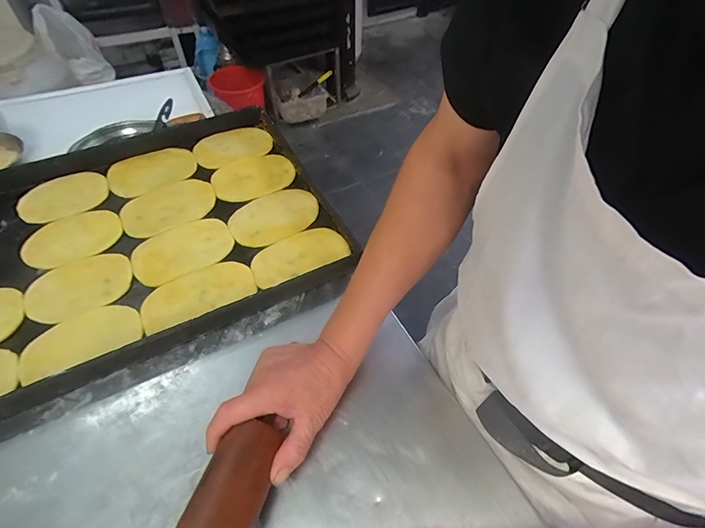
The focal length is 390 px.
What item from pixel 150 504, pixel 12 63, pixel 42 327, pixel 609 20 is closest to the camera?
pixel 609 20

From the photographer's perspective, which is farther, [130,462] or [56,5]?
[56,5]

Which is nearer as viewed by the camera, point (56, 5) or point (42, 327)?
point (42, 327)

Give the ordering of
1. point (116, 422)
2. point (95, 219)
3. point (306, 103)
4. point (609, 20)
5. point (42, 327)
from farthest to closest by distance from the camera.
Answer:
1. point (306, 103)
2. point (95, 219)
3. point (42, 327)
4. point (116, 422)
5. point (609, 20)

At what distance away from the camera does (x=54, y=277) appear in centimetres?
52.4

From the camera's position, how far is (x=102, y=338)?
18.68 inches

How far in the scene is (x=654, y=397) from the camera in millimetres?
184

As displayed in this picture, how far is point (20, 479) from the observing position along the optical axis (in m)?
0.381

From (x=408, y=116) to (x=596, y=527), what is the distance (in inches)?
88.26

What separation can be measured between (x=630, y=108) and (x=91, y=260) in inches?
24.68

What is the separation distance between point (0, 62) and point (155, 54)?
2.431 ft

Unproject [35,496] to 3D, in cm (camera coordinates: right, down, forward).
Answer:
(-30.6, 22.4, 37.2)

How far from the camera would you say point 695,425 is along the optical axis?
17.3cm

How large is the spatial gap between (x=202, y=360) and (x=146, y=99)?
966mm

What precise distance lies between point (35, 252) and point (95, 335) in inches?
6.82

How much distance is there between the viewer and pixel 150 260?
550 millimetres

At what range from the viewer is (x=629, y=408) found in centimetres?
20.4

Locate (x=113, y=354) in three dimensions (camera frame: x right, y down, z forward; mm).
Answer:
(-263, 100, 426)

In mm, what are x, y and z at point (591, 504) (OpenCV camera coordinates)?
(214, 216, 346)

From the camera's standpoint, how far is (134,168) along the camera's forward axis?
2.172 ft

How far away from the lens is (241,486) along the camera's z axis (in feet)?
1.093

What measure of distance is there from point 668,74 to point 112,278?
1.969 ft

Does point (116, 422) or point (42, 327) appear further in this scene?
point (42, 327)
